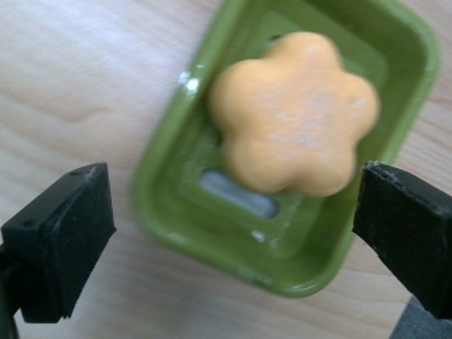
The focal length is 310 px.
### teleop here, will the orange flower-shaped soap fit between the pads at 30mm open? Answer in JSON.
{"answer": false}

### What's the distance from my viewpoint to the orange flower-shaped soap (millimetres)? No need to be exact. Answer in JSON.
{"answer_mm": 111}

